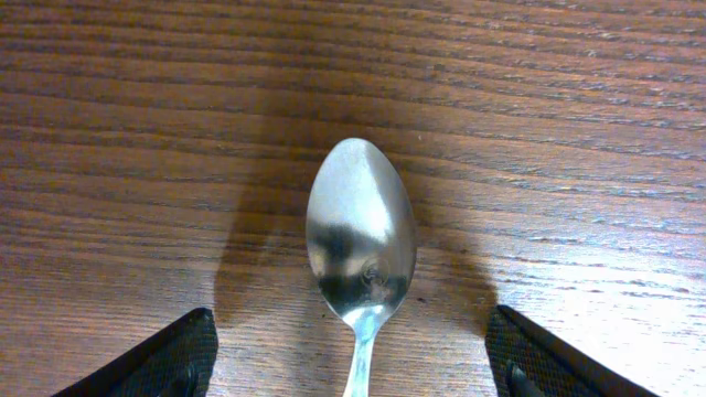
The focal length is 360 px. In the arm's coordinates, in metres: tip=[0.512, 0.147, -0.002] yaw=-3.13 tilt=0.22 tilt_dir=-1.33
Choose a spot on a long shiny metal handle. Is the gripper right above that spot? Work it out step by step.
Long shiny metal handle: pixel (359, 376)
Going straight down, the gripper lands at: (350, 326)
Error right in the picture ≈ 0.003 m
Error up in the picture ≈ -0.005 m
Picture right, in the arm's axes = (cos(yaw), sin(yaw)) = (cos(-3.13), sin(-3.13)) = (-1.000, -0.012)
Picture up, in the arm's axes = (-sin(yaw), cos(yaw)) = (0.012, -1.000)
Move = error right · picture right + error up · picture up = 0.003 · (-1.000, -0.012) + (-0.005) · (0.012, -1.000) = (-0.003, 0.005) m
New position = tip + move = (0.512, 0.147) + (-0.003, 0.005) = (0.509, 0.152) m
Distance to move = √((-0.003)² + 0.005²) = 0.006 m
Lined up (within 0.02 m)? 0.006 < 0.02, so yes
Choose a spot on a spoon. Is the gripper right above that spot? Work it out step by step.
Spoon: pixel (361, 246)
Going straight down, the gripper lands at: (350, 326)
Error right in the picture ≈ 0.002 m
Error up in the picture ≈ 0.028 m
Picture right, in the arm's axes = (cos(yaw), sin(yaw)) = (cos(-3.13), sin(-3.13)) = (-1.000, -0.012)
Picture up, in the arm's axes = (-sin(yaw), cos(yaw)) = (0.012, -1.000)
Move = error right · picture right + error up · picture up = 0.002 · (-1.000, -0.012) + 0.028 · (0.012, -1.000) = (-0.002, -0.028) m
New position = tip + move = (0.512, 0.147) + (-0.002, -0.028) = (0.510, 0.119) m
Distance to move = √((-0.002)² + (-0.028)²) = 0.028 m
Lined up (within 0.02 m)? 0.028 ≥ 0.02, so no
